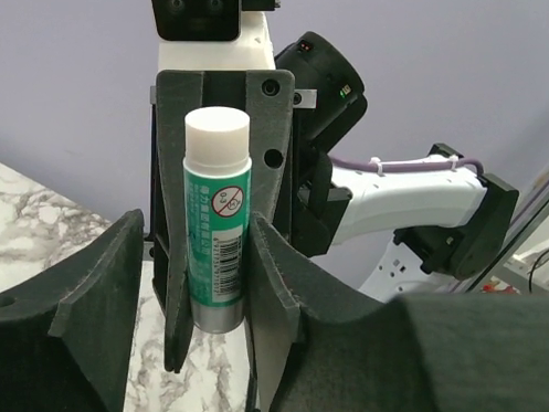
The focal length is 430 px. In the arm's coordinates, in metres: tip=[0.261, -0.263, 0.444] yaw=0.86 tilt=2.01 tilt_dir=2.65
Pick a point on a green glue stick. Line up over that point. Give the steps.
Green glue stick: at (218, 161)
Spot straight below the gripper: (179, 250)
Error right in the picture ≈ -0.005 m, after correcting for the viewing angle (in raw pixels, the point is right of the landing spot)
Error up in the picture ≈ -0.023 m, after correcting for the viewing angle (in raw pixels, the point is above the landing spot)
Picture right, in the arm's axes = (cos(yaw), sin(yaw)) = (cos(0.86), sin(0.86)) = (0.652, 0.758)
Picture up, in the arm's axes = (-sin(yaw), cos(yaw)) = (-0.758, 0.652)
Move = error right × picture right + error up × picture up = -0.005 × (0.652, 0.758) + (-0.023) × (-0.758, 0.652) = (0.014, -0.019) m
Target = tip + move = (0.261, -0.263) + (0.014, -0.019) = (0.275, -0.282) m
Distance to move = √(0.014² + (-0.019)²) = 0.024 m
Lined up already (within 0.02 m)? 0.024 ≥ 0.02, so no
